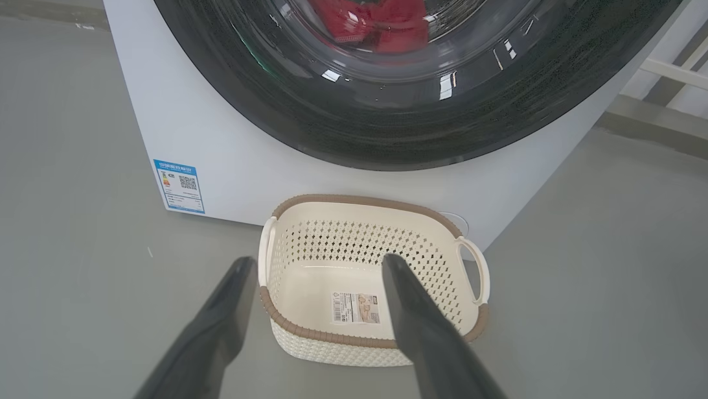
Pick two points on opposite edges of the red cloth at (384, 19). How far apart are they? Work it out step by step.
Actual size ~ 12.7 cm
Endpoints: (322, 20), (423, 19)
Size in the image = sqrt((423 - 322)**2 + (20 - 19)**2) = 101 px
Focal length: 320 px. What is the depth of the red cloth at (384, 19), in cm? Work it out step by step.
Distance from the camera = focal length * actual size / size in the image = 320 * 12.7 / 101 = 40.2 cm
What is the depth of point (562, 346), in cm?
54.8
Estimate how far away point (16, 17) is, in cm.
103.3
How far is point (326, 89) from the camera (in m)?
0.356
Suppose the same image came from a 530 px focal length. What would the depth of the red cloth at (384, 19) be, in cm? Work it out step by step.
Distance from the camera = focal length * actual size / size in the image = 530 * 12.7 / 101 = 66.6 cm
